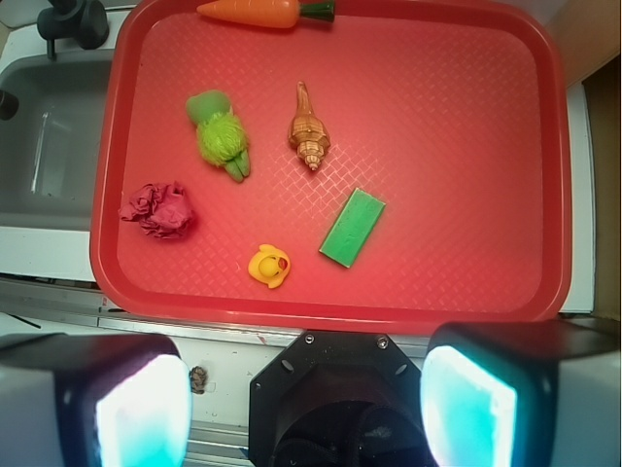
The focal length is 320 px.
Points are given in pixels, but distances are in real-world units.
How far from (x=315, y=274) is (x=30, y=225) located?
0.278 m

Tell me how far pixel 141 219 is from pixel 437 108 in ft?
0.900

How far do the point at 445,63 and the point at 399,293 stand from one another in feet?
0.713

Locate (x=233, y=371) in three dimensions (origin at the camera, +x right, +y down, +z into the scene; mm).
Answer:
(-57, 122, 291)

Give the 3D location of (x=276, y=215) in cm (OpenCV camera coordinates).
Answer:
(-1.7, -2.0, 28.3)

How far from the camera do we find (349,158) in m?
0.285

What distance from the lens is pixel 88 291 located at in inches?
11.31

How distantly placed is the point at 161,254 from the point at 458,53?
33.2cm

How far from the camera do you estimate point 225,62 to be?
0.969 feet

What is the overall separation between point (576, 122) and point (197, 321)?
402 millimetres

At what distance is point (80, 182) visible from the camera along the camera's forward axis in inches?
13.82

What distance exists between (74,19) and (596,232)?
542 millimetres

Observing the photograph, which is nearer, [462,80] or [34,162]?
[462,80]

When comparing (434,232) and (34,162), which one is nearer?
(434,232)

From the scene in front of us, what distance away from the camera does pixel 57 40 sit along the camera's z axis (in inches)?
12.34

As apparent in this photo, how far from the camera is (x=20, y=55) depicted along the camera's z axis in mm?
324

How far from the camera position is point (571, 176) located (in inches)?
11.15

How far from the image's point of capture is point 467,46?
0.290 metres

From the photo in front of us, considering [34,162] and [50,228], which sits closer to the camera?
[50,228]

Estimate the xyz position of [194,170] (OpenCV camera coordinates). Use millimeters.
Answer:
(-91, -61, 288)

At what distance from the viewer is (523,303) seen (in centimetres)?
27.2
